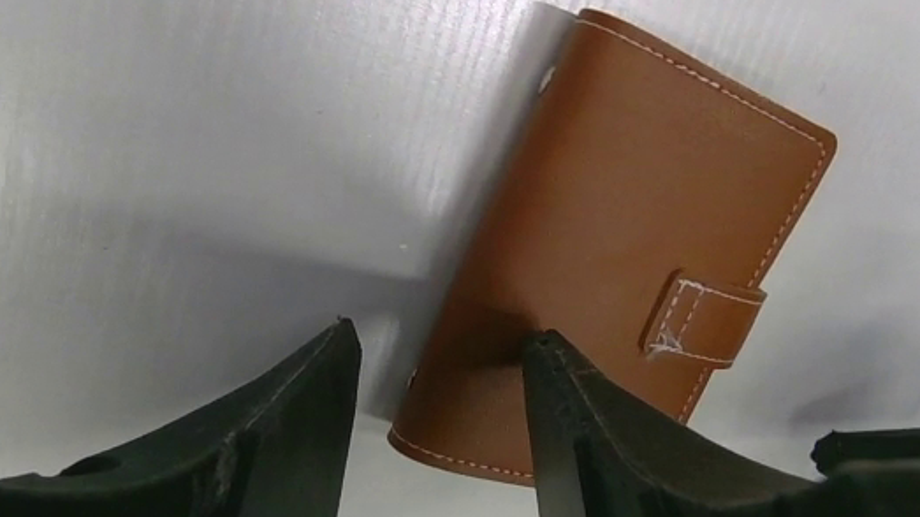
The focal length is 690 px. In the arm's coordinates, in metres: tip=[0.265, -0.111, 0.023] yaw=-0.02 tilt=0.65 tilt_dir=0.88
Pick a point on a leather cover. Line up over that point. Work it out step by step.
Leather cover: pixel (657, 187)
Where the gripper would land: (430, 345)
Error right in the picture ≈ 0.043 m
Error up in the picture ≈ 0.034 m
Picture right, in the arm's axes = (cos(yaw), sin(yaw)) = (cos(-0.02), sin(-0.02)) = (1.000, -0.020)
Picture up, in the arm's axes = (-sin(yaw), cos(yaw)) = (0.020, 1.000)
Move = error right × picture right + error up × picture up = 0.043 × (1.000, -0.020) + 0.034 × (0.020, 1.000) = (0.044, 0.033) m
Target = tip + move = (0.265, -0.111) + (0.044, 0.033) = (0.309, -0.078) m
Distance to move = √(0.044² + 0.033²) = 0.055 m
Lined up to begin with (within 0.02 m)? 0.055 ≥ 0.02, so no
